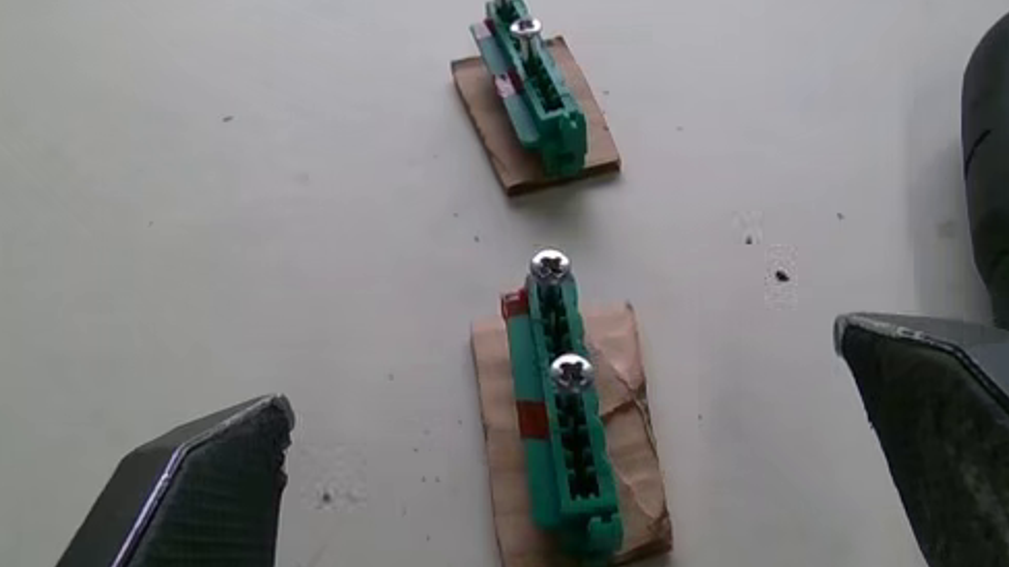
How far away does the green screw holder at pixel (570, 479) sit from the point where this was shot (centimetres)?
12 cm
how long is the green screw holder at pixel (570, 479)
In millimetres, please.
49 mm
